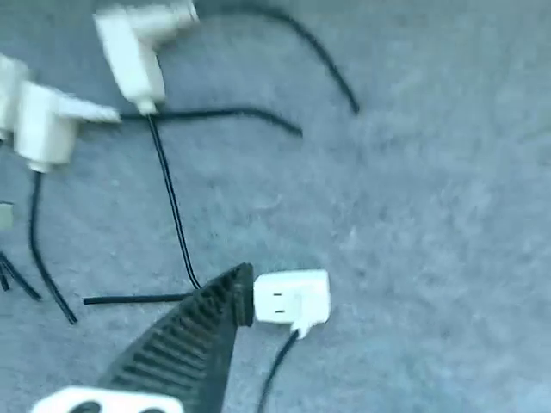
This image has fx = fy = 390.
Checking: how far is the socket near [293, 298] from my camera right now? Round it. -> 24 centimeters
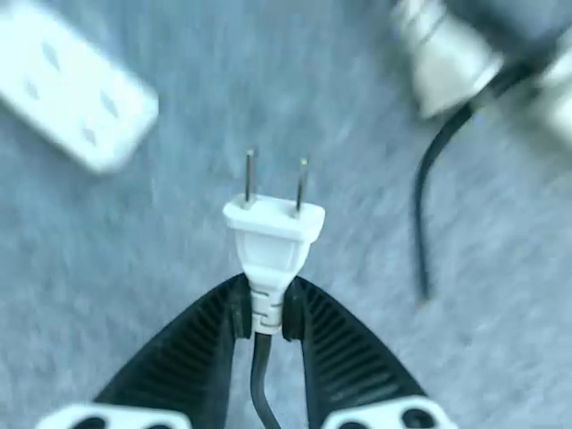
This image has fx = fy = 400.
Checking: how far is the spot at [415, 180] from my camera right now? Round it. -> 16 centimeters
